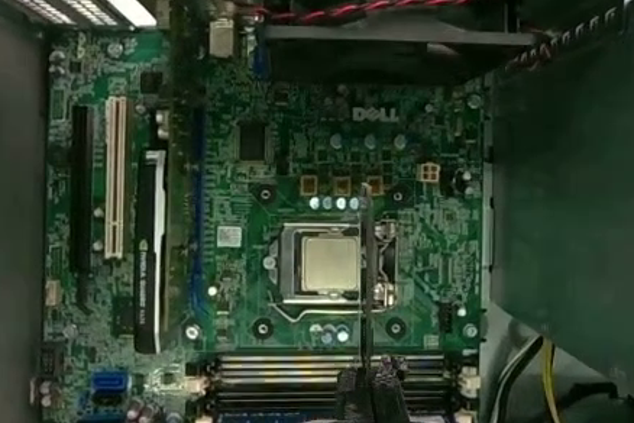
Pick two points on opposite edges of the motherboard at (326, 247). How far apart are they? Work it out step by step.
True size ≈ 24.3 cm
Edges: (46, 242), (480, 250)
Size in pixels = √((480 - 46)² + (250 - 242)²) = 434 px
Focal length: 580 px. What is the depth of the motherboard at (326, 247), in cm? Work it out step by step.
Distance = focal length × true size / size in pixels = 580 × 24.3 / 434 = 32.5 cm
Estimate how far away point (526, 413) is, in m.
0.34
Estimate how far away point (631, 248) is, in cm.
20.0
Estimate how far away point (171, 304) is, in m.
0.26
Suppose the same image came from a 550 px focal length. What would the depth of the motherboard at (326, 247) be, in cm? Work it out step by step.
Distance = focal length × true size / size in pixels = 550 × 24.3 / 434 = 30.8 cm
